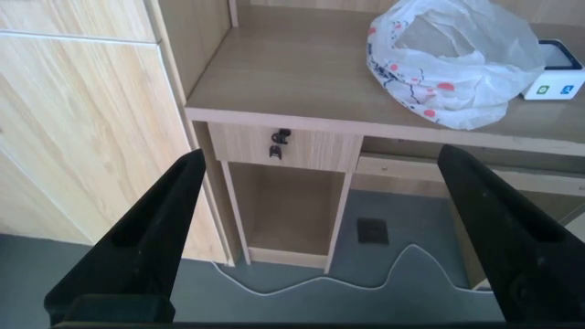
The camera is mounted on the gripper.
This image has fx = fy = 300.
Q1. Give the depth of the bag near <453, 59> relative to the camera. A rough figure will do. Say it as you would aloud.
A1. forty-seven centimetres

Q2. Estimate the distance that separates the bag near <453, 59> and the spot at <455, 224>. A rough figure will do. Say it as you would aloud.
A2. eighty-one centimetres

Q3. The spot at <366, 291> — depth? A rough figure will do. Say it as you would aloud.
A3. ninety-six centimetres

